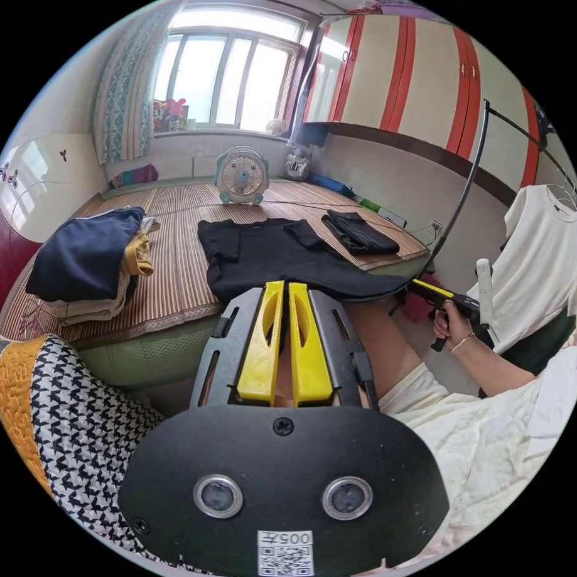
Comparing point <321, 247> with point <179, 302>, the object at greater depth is point <321, 247>.
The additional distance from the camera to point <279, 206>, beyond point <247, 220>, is 24.4cm.
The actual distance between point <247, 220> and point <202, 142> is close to 152.3cm.
